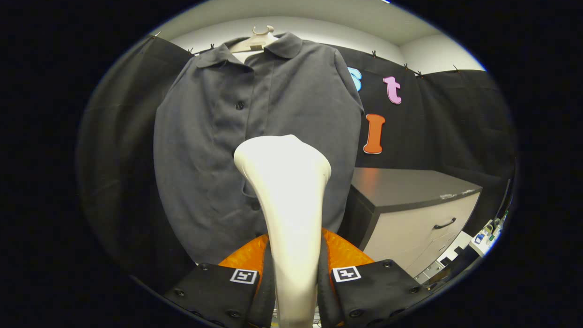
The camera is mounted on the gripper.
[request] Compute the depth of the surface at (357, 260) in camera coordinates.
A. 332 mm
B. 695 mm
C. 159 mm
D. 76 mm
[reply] D
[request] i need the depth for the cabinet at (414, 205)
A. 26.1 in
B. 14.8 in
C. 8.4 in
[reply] C
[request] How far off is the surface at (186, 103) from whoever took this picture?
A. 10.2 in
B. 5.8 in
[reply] A
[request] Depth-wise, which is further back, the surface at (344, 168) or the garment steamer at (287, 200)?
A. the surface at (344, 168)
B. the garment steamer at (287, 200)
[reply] A
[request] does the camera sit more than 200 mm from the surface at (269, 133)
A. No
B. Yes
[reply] B
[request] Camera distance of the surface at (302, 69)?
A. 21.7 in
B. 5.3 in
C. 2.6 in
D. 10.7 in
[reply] D
